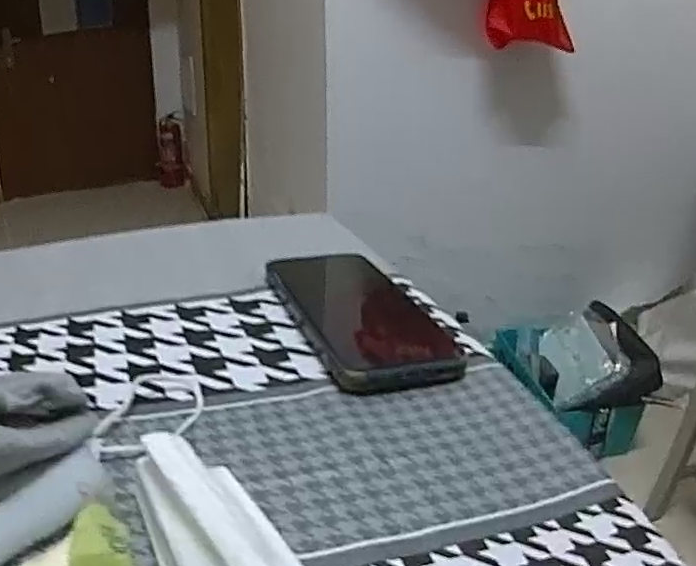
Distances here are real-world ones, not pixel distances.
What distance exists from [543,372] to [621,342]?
0.761ft

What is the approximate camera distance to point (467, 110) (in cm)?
142.9

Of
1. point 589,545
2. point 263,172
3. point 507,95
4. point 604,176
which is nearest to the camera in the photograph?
point 589,545

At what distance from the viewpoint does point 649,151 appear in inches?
65.75

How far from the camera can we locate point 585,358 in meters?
1.520

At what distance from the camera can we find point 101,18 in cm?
331.2

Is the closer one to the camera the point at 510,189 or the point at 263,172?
the point at 510,189

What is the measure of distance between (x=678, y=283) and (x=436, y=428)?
1967 mm

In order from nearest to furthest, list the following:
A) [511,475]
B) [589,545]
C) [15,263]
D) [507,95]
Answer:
[589,545]
[511,475]
[15,263]
[507,95]

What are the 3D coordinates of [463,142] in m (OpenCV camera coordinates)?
(0.289, -0.346, 1.459)

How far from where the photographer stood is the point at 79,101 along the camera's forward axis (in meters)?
3.456

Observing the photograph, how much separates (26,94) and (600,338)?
339.5cm

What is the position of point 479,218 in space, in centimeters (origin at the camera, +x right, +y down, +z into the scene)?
(34.0, -17.2, 155.4)

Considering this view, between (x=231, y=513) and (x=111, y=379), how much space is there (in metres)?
0.153

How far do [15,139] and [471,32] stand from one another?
3.091 metres

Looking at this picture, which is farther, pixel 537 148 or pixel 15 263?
pixel 537 148

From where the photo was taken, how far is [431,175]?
4.801 feet

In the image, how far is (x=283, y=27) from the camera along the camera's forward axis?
1524 mm

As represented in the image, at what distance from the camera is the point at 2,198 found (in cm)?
347.3

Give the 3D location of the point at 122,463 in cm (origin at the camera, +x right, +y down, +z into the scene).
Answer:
(-9.9, 7.9, 25.0)

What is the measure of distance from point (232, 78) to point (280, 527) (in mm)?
2697

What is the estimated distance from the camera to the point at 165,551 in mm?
194
